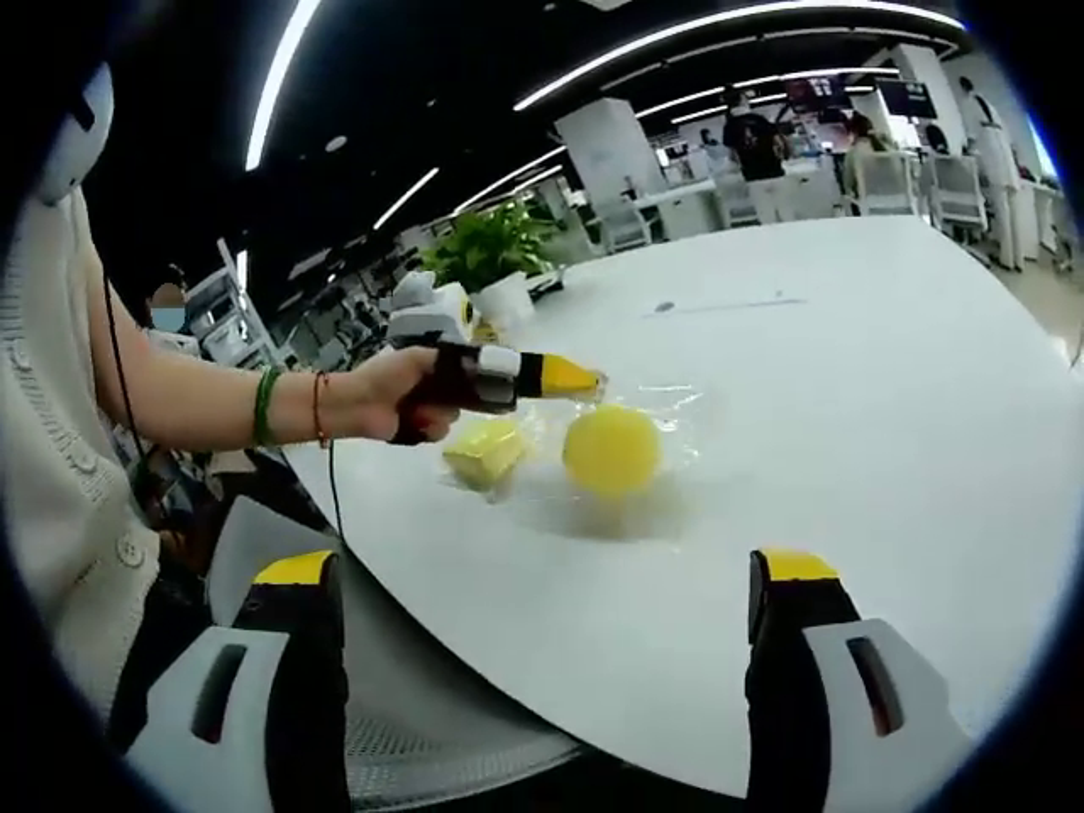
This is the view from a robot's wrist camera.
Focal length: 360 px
> Would the round yellow silicone block located at x=612, y=444 need a longer hook than the potted plant to pull it in to the camera?
[A] yes
[B] no
[B]
> Which would a tape measure from the camera show a bigger reading for, the round yellow silicone block located at x=612, y=444 or the potted plant?
[A] the potted plant
[B] the round yellow silicone block
[A]
